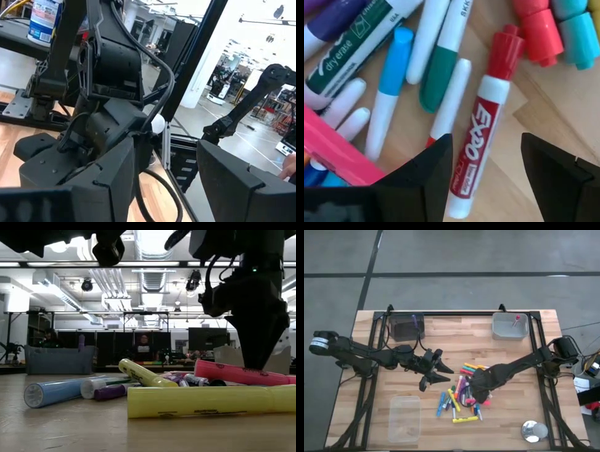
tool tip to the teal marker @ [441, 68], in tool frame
2.8 cm left, 3.8 cm up and 1.7 cm forward to reach the teal marker @ [441, 68].
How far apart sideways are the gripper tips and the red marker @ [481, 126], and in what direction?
Something like 0.5 cm left.
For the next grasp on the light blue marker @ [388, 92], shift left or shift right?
Confirmed: left.
